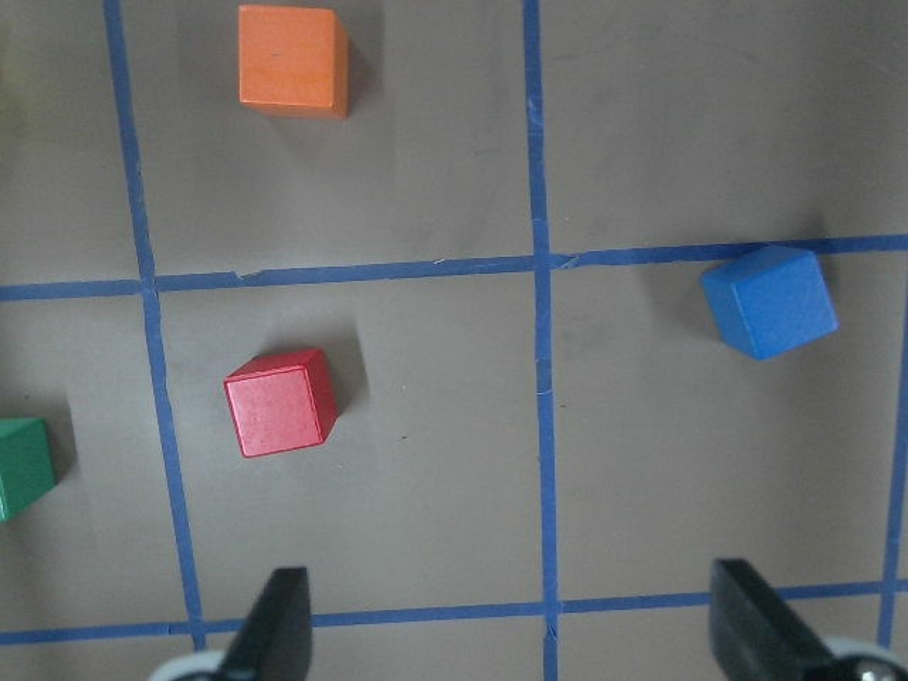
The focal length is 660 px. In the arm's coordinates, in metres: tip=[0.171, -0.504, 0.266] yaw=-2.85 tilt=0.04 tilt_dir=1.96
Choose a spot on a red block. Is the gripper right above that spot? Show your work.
Red block: at (278, 393)
Going straight down, the gripper lands at: (475, 375)
Offset right in the image ~ -0.113 m
Offset up in the image ~ 0.002 m
Image right, in the arm's axes = (cos(yaw), sin(yaw)) = (cos(-2.85), sin(-2.85)) = (-0.958, -0.287)
Image up, in the arm's axes = (-sin(yaw), cos(yaw)) = (0.287, -0.958)
Move = offset right * image right + offset up * image up = -0.113 * (-0.958, -0.287) + 0.002 * (0.287, -0.958) = (0.109, 0.031) m
New position = tip + move = (0.171, -0.504) + (0.109, 0.031) = (0.280, -0.473) m
Distance to move = sqrt(0.109**2 + 0.031**2) = 0.113 m
Lined up (within 0.02 m)? 0.113 >= 0.02, so no
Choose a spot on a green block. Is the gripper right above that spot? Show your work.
Green block: at (26, 471)
Going straight down, the gripper lands at: (475, 375)
Offset right in the image ~ -0.279 m
Offset up in the image ~ -0.050 m
Image right, in the arm's axes = (cos(yaw), sin(yaw)) = (cos(-2.85), sin(-2.85)) = (-0.958, -0.287)
Image up, in the arm's axes = (-sin(yaw), cos(yaw)) = (0.287, -0.958)
Move = offset right * image right + offset up * image up = -0.279 * (-0.958, -0.287) + (-0.050) * (0.287, -0.958) = (0.253, 0.128) m
New position = tip + move = (0.171, -0.504) + (0.253, 0.128) = (0.424, -0.376) m
Distance to move = sqrt(0.253**2 + 0.128**2) = 0.284 m
Lined up (within 0.02 m)? 0.284 >= 0.02, so no
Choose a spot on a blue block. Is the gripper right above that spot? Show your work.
Blue block: at (771, 304)
Going straight down, the gripper lands at: (475, 375)
Offset right in the image ~ 0.165 m
Offset up in the image ~ 0.048 m
Image right, in the arm's axes = (cos(yaw), sin(yaw)) = (cos(-2.85), sin(-2.85)) = (-0.958, -0.287)
Image up, in the arm's axes = (-sin(yaw), cos(yaw)) = (0.287, -0.958)
Move = offset right * image right + offset up * image up = 0.165 * (-0.958, -0.287) + 0.048 * (0.287, -0.958) = (-0.144, -0.093) m
New position = tip + move = (0.171, -0.504) + (-0.144, -0.093) = (0.027, -0.597) m
Distance to move = sqrt((-0.144)**2 + (-0.093)**2) = 0.171 m
Lined up (within 0.02 m)? 0.171 >= 0.02, so no
